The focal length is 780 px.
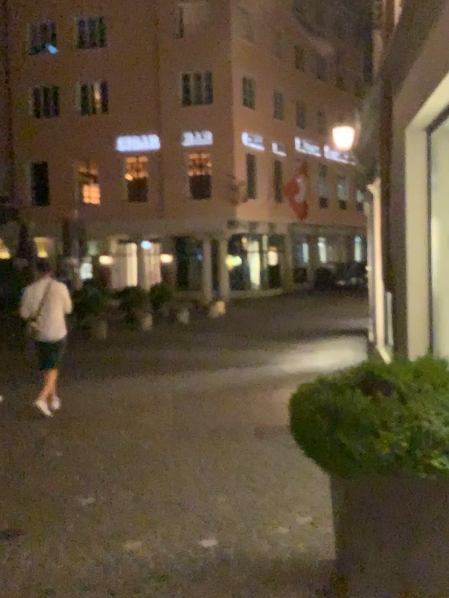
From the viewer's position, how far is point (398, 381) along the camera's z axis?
373 centimetres

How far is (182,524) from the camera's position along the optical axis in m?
4.93

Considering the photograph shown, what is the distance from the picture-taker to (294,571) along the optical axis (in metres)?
4.08

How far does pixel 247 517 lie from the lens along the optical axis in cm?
499

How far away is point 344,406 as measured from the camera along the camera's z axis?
12.2ft

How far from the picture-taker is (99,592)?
4.00m

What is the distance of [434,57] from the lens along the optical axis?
14.5 feet

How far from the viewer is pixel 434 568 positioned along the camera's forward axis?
3715 millimetres
